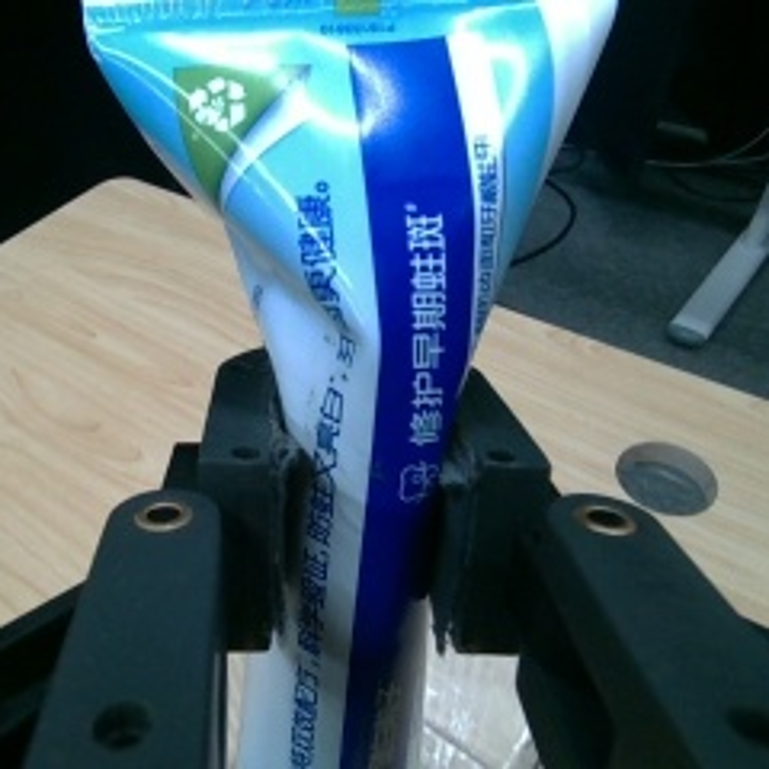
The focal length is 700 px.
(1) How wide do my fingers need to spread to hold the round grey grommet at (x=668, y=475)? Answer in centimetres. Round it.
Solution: 5 centimetres.
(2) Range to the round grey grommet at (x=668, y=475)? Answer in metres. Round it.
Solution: 0.38 metres.
